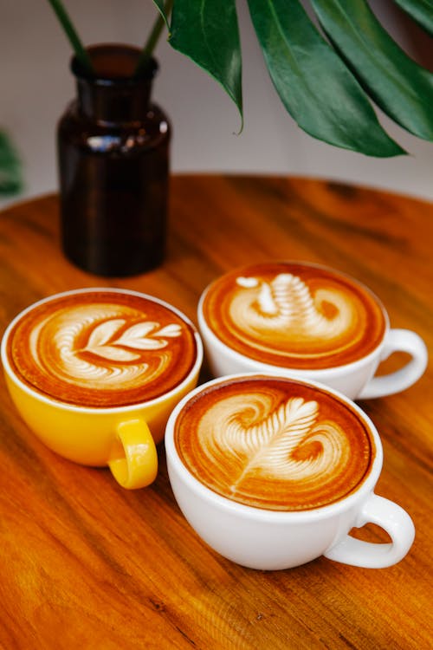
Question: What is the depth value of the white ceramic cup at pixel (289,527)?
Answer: Approx. 604 millimetres

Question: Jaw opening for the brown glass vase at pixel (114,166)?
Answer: Approx. 75 millimetres

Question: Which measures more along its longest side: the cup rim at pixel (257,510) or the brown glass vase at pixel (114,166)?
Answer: The brown glass vase

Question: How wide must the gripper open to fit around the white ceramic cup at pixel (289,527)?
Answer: Approx. 124 millimetres

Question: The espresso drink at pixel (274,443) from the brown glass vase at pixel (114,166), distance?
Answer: Approx. 258 millimetres

